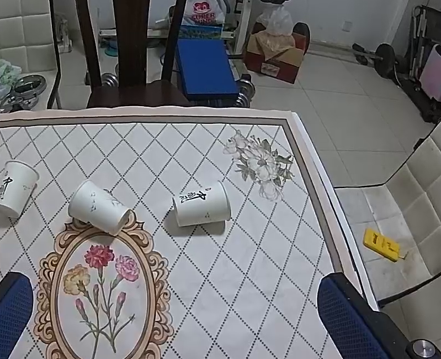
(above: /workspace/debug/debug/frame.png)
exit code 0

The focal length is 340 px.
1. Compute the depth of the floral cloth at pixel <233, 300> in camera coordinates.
About 0.52 m
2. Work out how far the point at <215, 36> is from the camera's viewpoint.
About 2.03 m
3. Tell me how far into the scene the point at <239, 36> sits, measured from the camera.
About 2.20 m
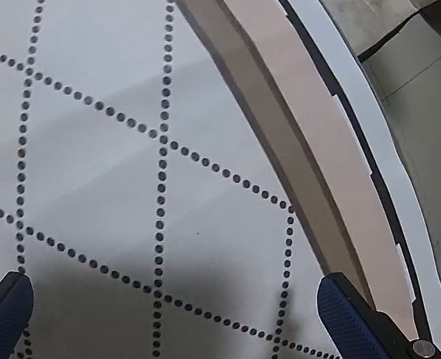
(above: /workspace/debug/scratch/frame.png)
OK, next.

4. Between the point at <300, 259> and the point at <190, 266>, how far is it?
About 0.05 m
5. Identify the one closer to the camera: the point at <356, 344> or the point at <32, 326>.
The point at <356, 344>
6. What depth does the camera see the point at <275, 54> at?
About 0.14 m
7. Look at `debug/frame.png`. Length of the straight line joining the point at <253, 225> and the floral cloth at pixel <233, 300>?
About 0.15 m
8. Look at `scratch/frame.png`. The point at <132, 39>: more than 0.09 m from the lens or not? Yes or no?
Yes
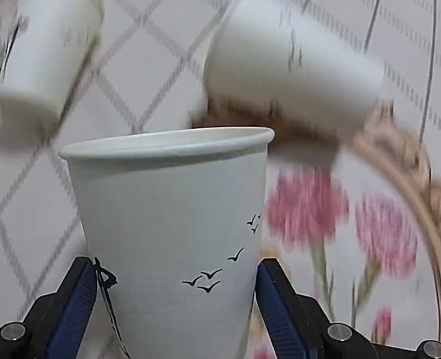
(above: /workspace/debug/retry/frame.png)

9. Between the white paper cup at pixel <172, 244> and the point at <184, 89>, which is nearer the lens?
The white paper cup at pixel <172, 244>
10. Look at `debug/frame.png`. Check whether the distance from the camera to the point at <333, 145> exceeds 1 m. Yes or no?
Yes
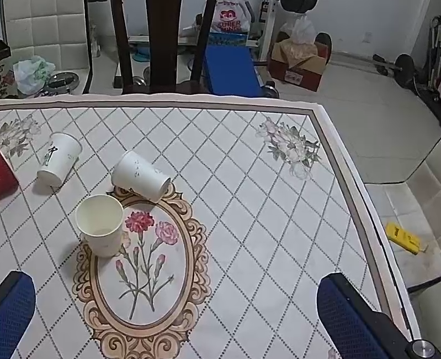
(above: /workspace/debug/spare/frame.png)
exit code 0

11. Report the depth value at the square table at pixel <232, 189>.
About 0.65 m
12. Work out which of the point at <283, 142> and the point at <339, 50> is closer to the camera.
The point at <283, 142>
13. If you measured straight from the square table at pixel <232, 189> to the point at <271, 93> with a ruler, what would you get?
About 1.50 m
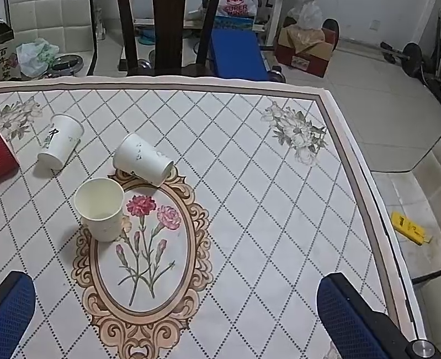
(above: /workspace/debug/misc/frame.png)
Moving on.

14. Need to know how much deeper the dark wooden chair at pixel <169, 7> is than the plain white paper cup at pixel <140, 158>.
About 0.65 m
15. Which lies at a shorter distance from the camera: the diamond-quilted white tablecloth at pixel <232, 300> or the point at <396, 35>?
The diamond-quilted white tablecloth at pixel <232, 300>
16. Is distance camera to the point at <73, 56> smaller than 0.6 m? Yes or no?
No
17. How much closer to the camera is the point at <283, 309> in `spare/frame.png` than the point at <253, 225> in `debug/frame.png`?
0.12 m
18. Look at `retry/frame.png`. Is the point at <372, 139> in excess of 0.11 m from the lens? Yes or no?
Yes
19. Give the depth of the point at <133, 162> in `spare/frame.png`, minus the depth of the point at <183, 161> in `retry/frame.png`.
0.49 m
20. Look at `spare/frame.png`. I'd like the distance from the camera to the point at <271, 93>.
About 2.02 m
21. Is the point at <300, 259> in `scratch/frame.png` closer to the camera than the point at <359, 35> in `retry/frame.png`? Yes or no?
Yes
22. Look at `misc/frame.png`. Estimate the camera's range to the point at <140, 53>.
About 2.14 m
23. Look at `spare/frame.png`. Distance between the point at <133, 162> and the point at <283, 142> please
About 0.36 m
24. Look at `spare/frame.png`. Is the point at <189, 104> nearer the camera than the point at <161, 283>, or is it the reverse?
The point at <161, 283>
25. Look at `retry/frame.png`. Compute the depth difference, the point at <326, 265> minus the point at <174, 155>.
About 0.10 m
